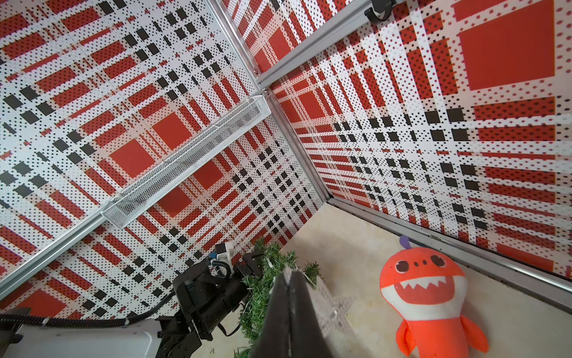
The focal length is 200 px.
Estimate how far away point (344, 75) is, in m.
0.392
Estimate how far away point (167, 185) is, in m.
0.513
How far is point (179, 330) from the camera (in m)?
0.376
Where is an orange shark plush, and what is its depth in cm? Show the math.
Position in the image: (421, 279)
Edge pixels: (396, 309), (466, 286)
Size in the image = sqrt((466 - 396)^2 + (309 - 286)^2) = 74 px
True size ≈ 11.2 cm
Depth = focal length * true size / size in the image = 200 * 11.2 / 74 = 30.3 cm
